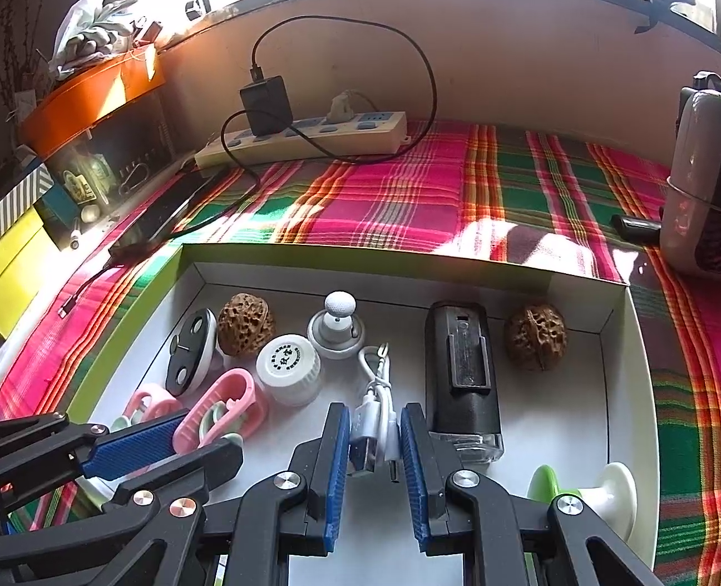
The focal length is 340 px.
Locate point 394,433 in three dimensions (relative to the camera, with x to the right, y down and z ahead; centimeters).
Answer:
(1.1, 4.8, 10.9)

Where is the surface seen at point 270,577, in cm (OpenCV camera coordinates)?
(-1.7, 5.1, 4.4)

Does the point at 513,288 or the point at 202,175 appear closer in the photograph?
the point at 513,288

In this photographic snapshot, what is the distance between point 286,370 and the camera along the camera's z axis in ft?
0.438

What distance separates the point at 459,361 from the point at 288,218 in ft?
0.577

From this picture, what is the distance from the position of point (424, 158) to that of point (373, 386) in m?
0.246

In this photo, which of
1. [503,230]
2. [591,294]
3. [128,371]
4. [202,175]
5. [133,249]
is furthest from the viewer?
[202,175]

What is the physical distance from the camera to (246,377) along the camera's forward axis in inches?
5.28

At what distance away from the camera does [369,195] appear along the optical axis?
0.263 meters

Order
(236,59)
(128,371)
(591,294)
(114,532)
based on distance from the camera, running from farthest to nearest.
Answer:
(236,59) → (128,371) → (591,294) → (114,532)

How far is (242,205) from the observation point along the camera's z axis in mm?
290

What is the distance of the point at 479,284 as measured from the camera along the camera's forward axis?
145mm

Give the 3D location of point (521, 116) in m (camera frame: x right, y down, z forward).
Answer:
(0.192, -0.221, 0.344)

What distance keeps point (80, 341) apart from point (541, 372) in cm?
31.1

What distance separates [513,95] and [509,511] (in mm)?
421

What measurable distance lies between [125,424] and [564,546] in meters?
0.167

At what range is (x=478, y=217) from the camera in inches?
8.64

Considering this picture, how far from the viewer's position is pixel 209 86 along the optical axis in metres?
0.422

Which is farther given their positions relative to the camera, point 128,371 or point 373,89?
point 373,89

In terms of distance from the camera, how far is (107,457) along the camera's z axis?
0.305 ft

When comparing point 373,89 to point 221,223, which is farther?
point 373,89

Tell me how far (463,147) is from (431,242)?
175mm

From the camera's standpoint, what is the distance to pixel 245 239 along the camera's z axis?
241 mm
